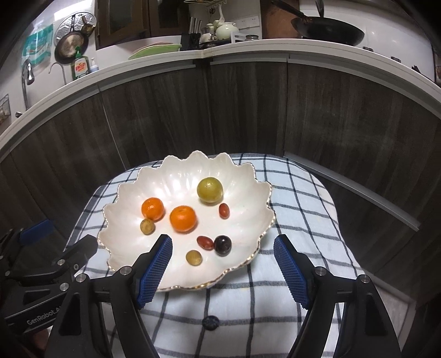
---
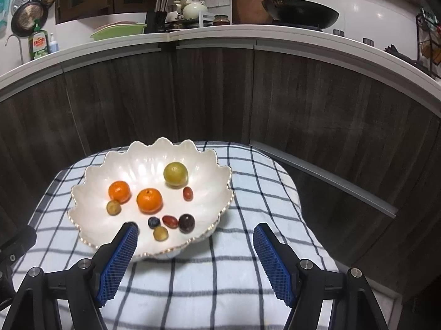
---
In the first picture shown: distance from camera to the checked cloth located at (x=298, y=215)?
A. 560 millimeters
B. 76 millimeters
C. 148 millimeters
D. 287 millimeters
D. 287 millimeters
